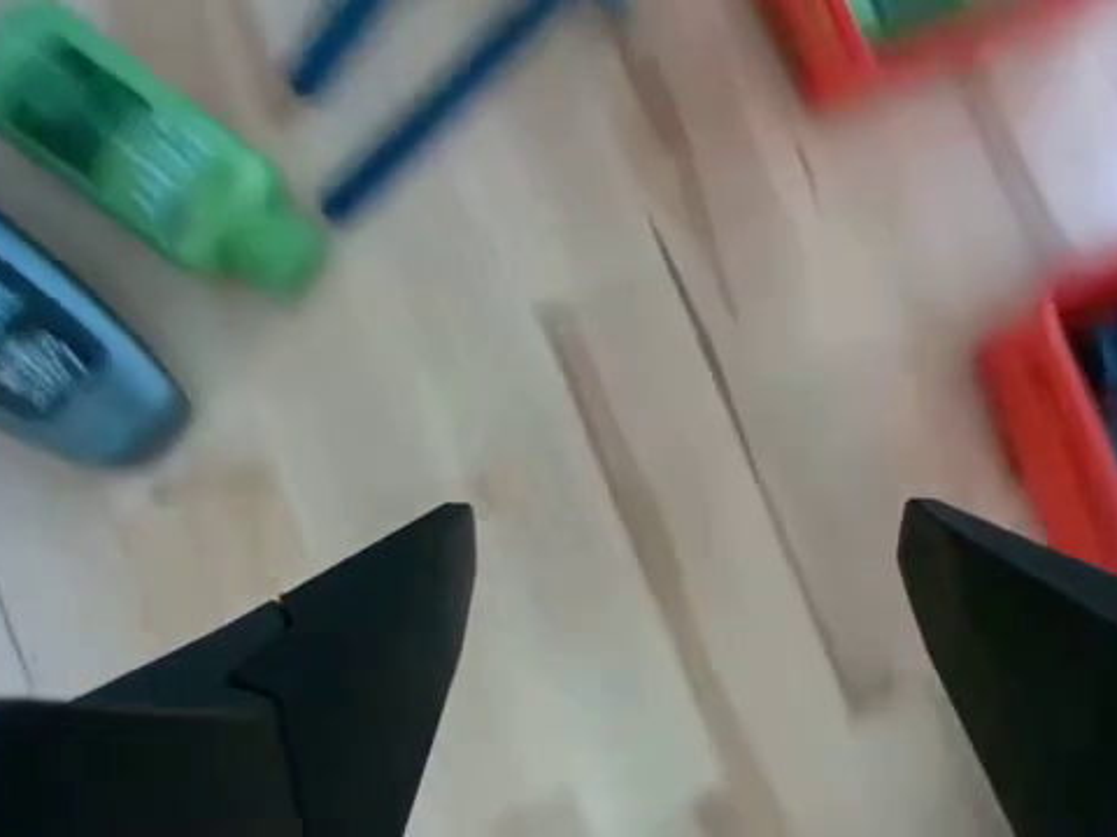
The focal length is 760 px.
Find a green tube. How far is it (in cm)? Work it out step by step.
Position in the image: (138, 152)
Edges: (100, 211), (185, 94)
Size in the image = √((185 - 100)² + (211 - 94)²) = 145 px
Physical size ≈ 3.8 cm
Distance = focal length × physical size / size in the image = 760 × 3.8 / 145 = 19.9 cm
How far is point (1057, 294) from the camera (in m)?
0.199
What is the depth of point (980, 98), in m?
0.259
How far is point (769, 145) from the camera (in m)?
0.246
